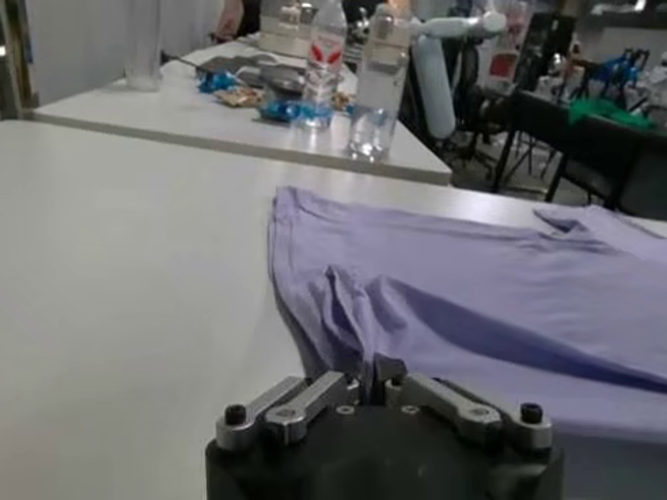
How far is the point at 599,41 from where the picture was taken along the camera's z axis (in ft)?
23.440

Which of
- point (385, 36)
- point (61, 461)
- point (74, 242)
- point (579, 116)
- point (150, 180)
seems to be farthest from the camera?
point (579, 116)

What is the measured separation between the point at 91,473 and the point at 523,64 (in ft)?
19.035

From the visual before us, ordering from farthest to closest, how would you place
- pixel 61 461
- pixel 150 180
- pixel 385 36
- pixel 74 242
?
1. pixel 385 36
2. pixel 150 180
3. pixel 74 242
4. pixel 61 461

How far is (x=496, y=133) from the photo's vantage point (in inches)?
145.61

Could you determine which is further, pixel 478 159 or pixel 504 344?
pixel 478 159

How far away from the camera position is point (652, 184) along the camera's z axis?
7.806ft

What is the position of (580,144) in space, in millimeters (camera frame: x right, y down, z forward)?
(1318, -561, 2360)

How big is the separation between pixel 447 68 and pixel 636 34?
5.533 m

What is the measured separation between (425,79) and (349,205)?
1.903m

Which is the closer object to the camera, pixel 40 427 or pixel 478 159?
pixel 40 427

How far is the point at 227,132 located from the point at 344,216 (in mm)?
324

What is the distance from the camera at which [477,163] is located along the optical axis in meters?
4.044

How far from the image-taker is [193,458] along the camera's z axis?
191mm

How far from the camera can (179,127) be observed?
0.658 m

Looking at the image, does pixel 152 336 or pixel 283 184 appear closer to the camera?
pixel 152 336

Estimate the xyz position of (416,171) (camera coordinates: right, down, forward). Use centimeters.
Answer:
(12.3, -11.6, 66.7)

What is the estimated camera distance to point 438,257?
383mm

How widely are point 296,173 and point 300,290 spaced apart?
0.274 m

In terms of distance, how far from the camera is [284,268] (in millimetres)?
329

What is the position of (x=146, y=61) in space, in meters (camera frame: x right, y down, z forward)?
(-0.345, -0.345, 0.830)

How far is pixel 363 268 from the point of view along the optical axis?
0.348 m

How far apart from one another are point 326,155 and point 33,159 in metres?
0.356
